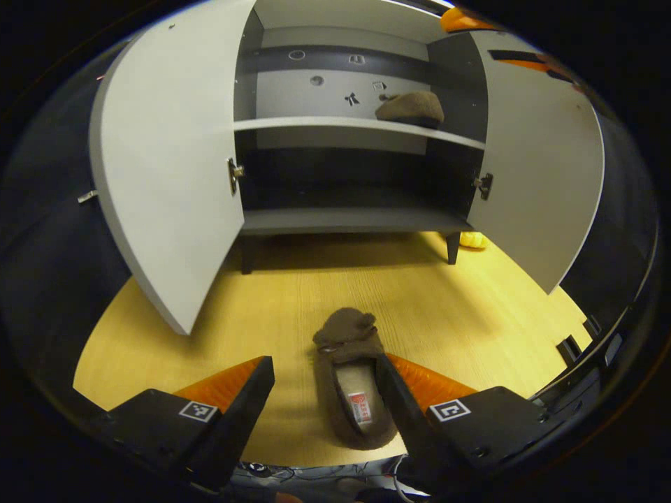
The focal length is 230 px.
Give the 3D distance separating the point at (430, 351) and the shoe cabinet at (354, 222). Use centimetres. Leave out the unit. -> 27.6
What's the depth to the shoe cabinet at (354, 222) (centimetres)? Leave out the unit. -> 38.7
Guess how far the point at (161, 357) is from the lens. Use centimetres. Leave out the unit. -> 23.8
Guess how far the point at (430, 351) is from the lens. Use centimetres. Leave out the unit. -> 29.1
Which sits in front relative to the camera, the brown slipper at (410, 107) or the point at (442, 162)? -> brown slipper at (410, 107)
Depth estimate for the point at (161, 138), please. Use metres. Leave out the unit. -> 0.118
